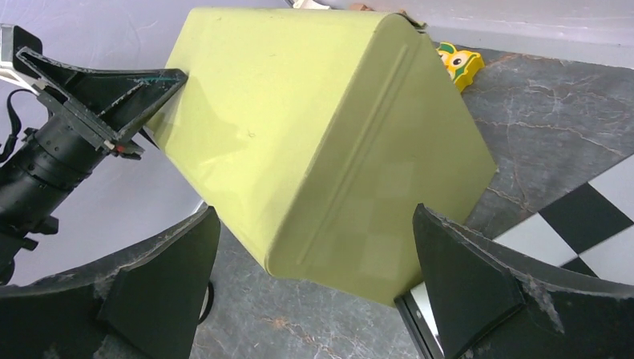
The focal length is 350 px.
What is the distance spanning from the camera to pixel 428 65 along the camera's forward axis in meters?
0.192

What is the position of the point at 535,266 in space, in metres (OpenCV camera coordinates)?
(0.053, 0.021, 0.083)

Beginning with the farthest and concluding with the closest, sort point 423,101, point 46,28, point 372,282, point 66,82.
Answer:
1. point 46,28
2. point 66,82
3. point 372,282
4. point 423,101

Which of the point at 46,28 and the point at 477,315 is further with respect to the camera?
the point at 46,28

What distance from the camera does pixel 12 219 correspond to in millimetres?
309

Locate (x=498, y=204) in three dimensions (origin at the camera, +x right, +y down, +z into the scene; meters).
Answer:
(0.153, 0.021, 0.290)

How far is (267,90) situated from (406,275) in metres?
0.170

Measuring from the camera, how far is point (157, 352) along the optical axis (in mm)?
93

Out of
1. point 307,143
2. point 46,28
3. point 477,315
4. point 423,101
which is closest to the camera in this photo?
point 477,315

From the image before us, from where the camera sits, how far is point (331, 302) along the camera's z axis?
349mm

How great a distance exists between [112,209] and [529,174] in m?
0.585

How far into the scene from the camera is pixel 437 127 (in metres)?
0.218

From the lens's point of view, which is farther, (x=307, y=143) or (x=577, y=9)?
(x=577, y=9)

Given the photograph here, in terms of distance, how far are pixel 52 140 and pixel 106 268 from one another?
0.293 m

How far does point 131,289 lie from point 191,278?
0.123ft

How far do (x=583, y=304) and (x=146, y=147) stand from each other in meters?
0.599

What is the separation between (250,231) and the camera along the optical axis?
0.191 meters

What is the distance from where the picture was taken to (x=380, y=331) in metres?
0.307

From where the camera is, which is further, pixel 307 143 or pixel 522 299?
pixel 307 143

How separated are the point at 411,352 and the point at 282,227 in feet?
0.609

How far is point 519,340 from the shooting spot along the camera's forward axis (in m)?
0.071

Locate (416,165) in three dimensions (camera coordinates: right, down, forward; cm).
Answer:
(6.3, -0.9, 22.0)

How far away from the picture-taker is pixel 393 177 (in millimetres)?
211
